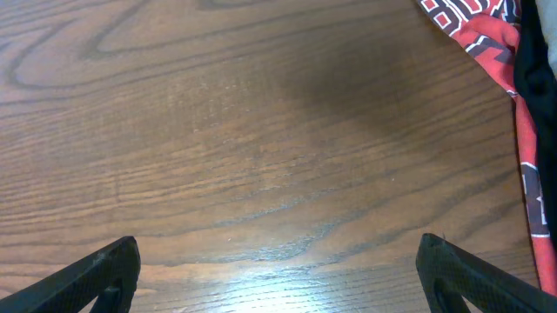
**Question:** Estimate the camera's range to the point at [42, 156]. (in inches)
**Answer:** 11 in.

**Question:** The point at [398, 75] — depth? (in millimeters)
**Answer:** 222 mm.

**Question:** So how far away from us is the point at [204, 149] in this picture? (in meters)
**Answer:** 0.25 m.

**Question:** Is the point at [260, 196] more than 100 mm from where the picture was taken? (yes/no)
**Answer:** Yes.

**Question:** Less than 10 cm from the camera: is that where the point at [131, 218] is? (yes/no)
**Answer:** No.

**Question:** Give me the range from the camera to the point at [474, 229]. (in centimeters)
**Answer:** 20 cm.

